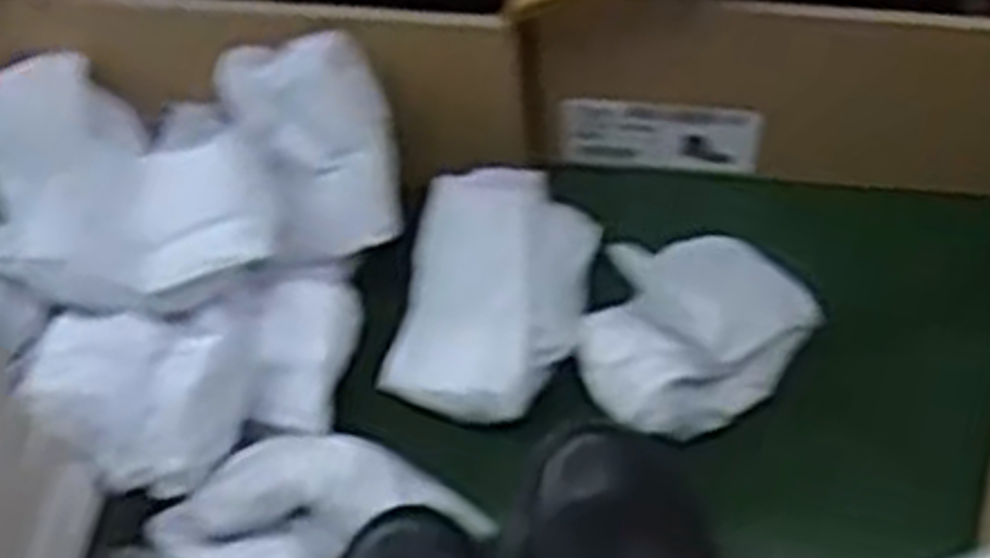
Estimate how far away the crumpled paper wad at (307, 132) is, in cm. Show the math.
Edges: (280, 44), (363, 253)
Real size: about 10.6 cm
Size in pixels = sqrt((363 - 280)^2 + (253 - 44)^2) = 225 px
Focal length: about 1530 px
Distance from the camera = focal length * real size / size in pixels = 1530 * 10.6 / 225 = 72.1 cm
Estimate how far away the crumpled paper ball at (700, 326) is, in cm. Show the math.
Edges: (579, 326), (820, 325)
Real size: about 11.6 cm
Size in pixels = sqrt((820 - 579)^2 + (326 - 325)^2) = 241 px
Distance from the camera = focal length * real size / size in pixels = 1530 * 11.6 / 241 = 73.6 cm
